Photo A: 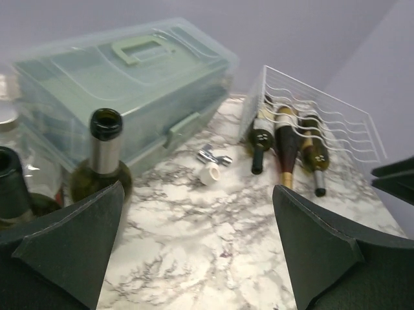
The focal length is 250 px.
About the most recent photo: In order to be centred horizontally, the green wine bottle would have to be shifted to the right.
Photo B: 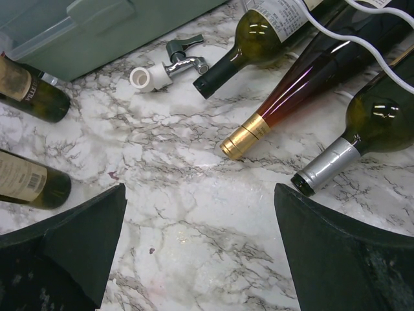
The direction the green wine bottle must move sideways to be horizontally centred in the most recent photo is right.
